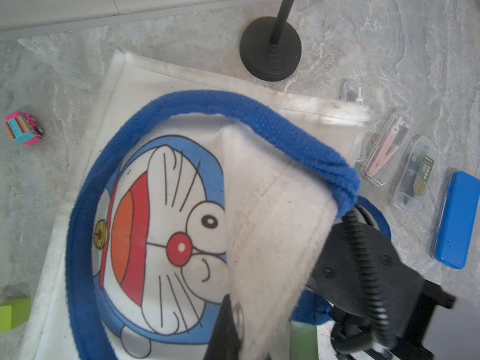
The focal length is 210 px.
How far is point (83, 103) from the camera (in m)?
0.34
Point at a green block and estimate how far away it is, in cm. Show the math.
Pixel: (6, 316)
Edge pixels: (3, 303), (12, 328)
Apparent span = sqrt((12 - 3)^2 + (328 - 303)^2) = 27 px
True span ≈ 3.2 cm
Depth = focal length * true span / apparent span = 210 * 3.2 / 27 = 24.9 cm
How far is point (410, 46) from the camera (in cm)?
41.8
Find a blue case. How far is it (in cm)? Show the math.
Pixel: (453, 239)
Edge pixels: (448, 265), (467, 173)
Apparent span = sqrt((467 - 448)^2 + (265 - 173)^2) = 94 px
True span ≈ 15.6 cm
Depth = focal length * true span / apparent span = 210 * 15.6 / 94 = 34.9 cm
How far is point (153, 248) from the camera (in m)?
0.13
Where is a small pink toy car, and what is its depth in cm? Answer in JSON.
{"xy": [25, 131], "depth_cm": 29.8}
